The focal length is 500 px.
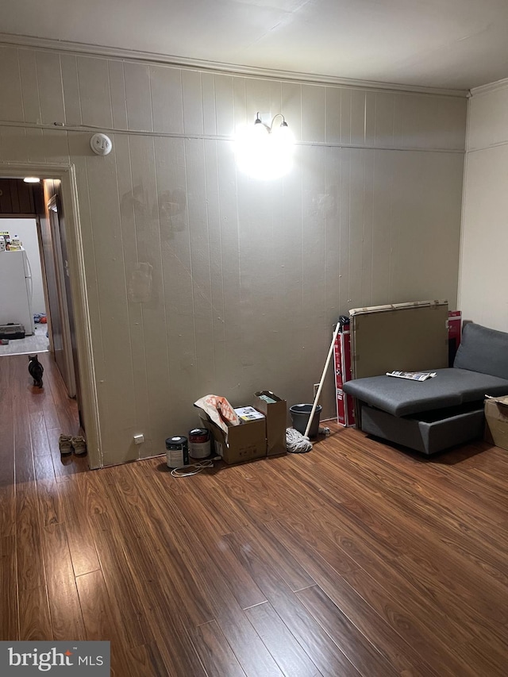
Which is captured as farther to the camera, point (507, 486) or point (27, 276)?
point (27, 276)

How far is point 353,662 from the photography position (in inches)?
69.8

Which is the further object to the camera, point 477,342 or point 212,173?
point 477,342

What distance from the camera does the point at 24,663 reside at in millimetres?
1792

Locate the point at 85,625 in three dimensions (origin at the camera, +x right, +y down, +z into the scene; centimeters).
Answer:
(-66, 113, 196)

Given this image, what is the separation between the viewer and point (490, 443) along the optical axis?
3.61m

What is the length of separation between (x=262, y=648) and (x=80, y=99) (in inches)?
118

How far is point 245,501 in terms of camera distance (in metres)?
2.90

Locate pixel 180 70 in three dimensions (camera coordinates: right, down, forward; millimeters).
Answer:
(-467, -1706, 3176)

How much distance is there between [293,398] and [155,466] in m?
1.20

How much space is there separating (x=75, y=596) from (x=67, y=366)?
128 inches

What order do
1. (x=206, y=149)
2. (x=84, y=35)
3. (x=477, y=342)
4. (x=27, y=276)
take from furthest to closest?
(x=27, y=276) → (x=477, y=342) → (x=206, y=149) → (x=84, y=35)

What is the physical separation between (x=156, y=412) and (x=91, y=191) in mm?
1508

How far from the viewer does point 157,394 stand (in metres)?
3.45

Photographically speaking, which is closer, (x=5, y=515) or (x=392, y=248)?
(x=5, y=515)

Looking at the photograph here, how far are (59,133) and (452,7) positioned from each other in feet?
7.37

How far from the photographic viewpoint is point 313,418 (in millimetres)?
3727

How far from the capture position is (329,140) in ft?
12.3

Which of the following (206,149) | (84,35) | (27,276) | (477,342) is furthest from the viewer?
(27,276)

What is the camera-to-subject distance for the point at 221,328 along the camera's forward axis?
3584 millimetres

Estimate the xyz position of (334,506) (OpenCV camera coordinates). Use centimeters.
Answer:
(45, 95, 282)

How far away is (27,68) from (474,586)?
137 inches

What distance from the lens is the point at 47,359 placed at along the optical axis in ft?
22.6
